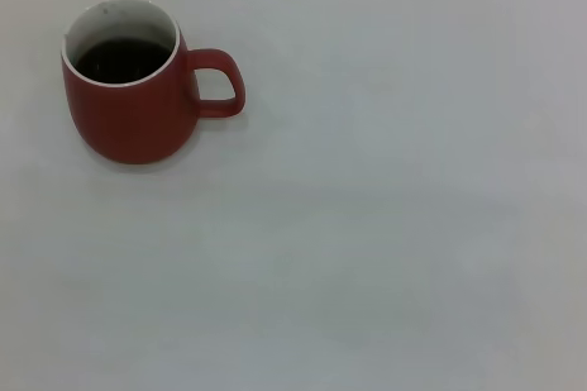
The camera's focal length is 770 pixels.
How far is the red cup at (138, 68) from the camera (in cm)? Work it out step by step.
True size ≈ 11.1 cm
Endpoints: (98, 4), (185, 142)
Size in pixels = √((185 - 98)² + (142 - 4)²) = 163 px
Distance = focal length · true size / size in pixels = 770 · 11.1 / 163 = 52.4 cm
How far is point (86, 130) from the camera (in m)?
0.543
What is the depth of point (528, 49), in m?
0.621
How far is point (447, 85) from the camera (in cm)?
60.4
